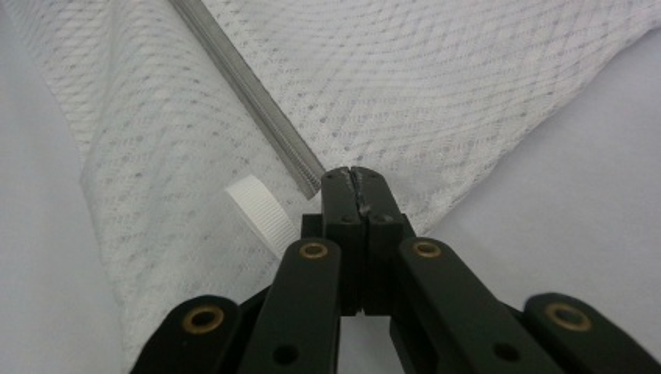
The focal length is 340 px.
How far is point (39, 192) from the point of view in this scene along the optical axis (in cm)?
13.5

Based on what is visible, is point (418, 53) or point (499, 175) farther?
point (418, 53)

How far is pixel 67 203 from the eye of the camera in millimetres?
131

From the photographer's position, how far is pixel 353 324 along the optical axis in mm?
95

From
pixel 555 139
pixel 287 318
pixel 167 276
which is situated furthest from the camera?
pixel 555 139

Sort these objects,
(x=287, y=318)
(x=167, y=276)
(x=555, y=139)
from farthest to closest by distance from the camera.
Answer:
(x=555, y=139), (x=167, y=276), (x=287, y=318)

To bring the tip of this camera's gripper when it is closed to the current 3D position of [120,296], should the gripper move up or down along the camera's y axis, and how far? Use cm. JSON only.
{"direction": "down", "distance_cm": 2.3}

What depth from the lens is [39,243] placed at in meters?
0.125

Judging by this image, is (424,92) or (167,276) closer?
(167,276)

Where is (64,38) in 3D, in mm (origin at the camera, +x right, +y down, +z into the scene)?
(-116, -65, 147)

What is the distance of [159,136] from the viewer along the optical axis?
0.329ft

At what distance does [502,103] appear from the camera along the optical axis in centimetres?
10.8

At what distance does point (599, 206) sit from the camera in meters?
0.104

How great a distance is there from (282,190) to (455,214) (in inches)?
1.97

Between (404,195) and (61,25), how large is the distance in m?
0.177

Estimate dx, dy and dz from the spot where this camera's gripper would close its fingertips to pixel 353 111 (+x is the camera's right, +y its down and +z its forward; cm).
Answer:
(-0.1, -3.1, 0.0)

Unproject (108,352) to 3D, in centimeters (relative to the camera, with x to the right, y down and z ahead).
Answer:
(-6.9, 5.2, 10.4)

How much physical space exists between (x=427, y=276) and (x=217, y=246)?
5.7 centimetres

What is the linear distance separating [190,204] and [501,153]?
0.302 feet

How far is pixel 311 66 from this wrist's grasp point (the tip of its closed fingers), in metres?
0.057

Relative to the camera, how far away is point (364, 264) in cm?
7.7

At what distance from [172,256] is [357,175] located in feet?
0.178

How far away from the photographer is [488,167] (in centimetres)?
10.0

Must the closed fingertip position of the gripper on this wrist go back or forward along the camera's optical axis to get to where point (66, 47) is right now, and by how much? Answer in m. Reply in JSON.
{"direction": "forward", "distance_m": 0.030}

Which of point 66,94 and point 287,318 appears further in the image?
point 66,94

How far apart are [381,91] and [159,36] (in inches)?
3.30

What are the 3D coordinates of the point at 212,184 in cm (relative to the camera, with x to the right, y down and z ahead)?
(-3.3, -0.1, 9.7)
